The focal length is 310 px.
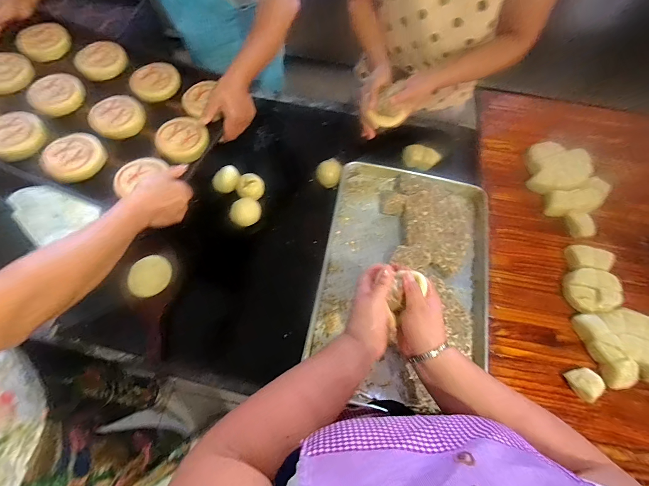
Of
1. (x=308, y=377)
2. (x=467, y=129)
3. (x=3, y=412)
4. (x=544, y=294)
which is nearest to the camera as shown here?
(x=308, y=377)

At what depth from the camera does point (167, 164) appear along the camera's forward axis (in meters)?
0.60

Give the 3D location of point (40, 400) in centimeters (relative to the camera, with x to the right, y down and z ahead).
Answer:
(-52.2, 29.1, 56.5)

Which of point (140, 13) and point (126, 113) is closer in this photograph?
point (126, 113)

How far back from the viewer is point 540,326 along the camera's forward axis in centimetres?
71.9

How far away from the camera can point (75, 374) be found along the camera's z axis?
32.62 inches

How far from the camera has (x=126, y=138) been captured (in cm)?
64.4

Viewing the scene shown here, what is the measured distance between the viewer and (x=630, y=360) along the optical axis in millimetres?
654

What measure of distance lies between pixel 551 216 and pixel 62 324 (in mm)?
1288

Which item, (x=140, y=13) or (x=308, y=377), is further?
(x=140, y=13)

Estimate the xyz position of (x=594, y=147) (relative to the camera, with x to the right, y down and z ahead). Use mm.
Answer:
(1023, -362, 1165)

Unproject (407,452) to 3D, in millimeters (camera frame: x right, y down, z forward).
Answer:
(74, 185, 271)

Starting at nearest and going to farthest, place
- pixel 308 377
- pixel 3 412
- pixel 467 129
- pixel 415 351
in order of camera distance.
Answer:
pixel 308 377 < pixel 415 351 < pixel 3 412 < pixel 467 129

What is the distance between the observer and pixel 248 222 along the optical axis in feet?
2.66

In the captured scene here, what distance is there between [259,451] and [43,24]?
3.322 ft

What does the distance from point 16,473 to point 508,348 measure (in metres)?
0.95

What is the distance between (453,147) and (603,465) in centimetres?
84.9

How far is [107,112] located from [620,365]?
1.22m

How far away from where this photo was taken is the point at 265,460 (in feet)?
1.01

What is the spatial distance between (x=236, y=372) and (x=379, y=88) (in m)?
0.79

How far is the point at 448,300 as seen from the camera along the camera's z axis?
72.2 cm

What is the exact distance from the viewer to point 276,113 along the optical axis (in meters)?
1.01

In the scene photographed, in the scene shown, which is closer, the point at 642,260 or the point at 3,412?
the point at 3,412
